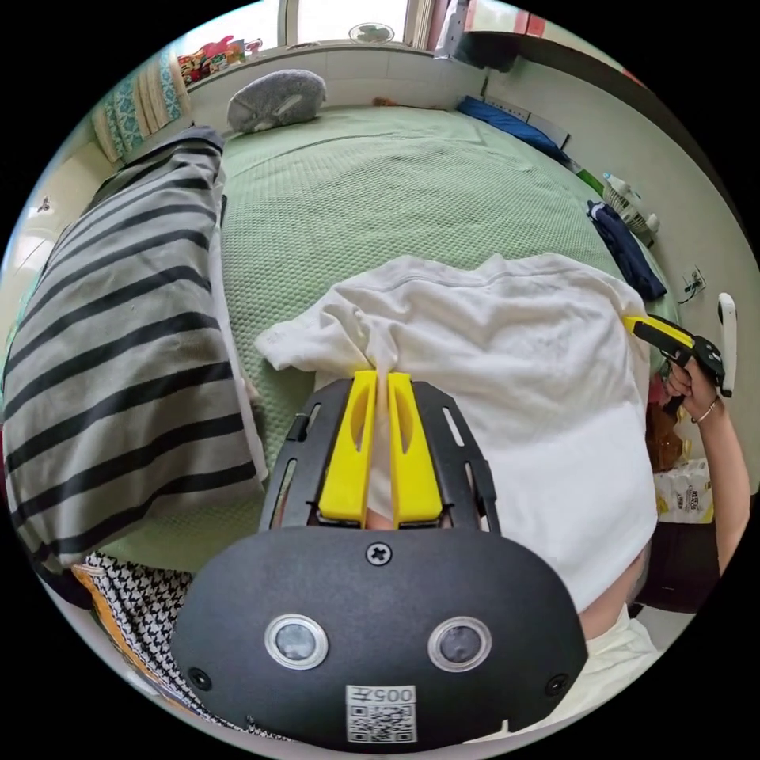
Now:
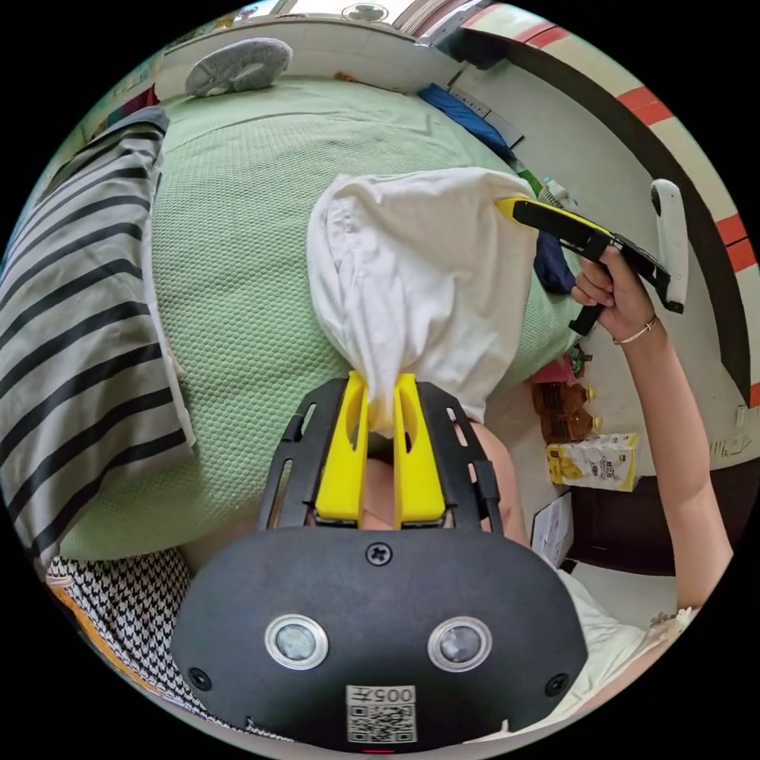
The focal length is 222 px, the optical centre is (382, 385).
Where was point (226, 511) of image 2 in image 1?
hidden
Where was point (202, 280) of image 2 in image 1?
[280, 297]
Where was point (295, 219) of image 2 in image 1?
[377, 232]
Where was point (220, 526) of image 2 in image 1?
hidden
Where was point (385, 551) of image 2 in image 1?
on the gripper
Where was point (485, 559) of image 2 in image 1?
on the gripper
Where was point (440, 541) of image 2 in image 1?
on the gripper
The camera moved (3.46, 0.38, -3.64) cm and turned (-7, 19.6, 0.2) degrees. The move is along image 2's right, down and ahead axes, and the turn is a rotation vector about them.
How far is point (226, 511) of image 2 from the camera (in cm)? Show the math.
Same point in image 1: hidden, so can't triangulate
Depth ~ 20.1 cm
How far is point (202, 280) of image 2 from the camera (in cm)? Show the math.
Same point in image 1: (280, 297)
Lens distortion: too large to triangulate
Depth ~ 19.3 cm
